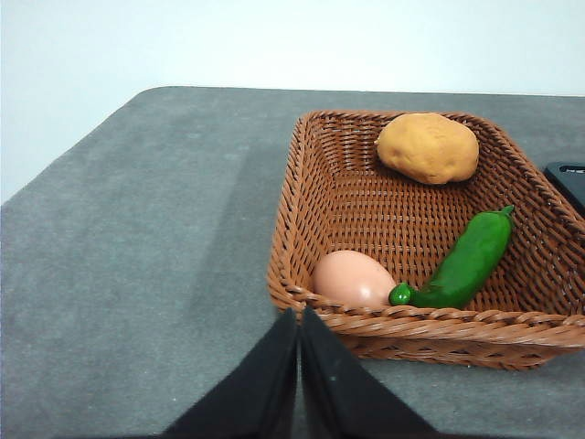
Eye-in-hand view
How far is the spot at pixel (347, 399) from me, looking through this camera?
0.076 metres
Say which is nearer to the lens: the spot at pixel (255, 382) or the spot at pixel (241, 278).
The spot at pixel (255, 382)
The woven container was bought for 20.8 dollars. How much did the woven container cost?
20.8 dollars
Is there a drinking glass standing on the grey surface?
No, there is no drinking glass on the grey surface.
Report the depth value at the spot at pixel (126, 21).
0.663 metres
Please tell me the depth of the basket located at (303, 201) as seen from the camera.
0.303 metres
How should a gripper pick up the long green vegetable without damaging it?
Gently, around its middle
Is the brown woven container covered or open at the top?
It is open at the top.
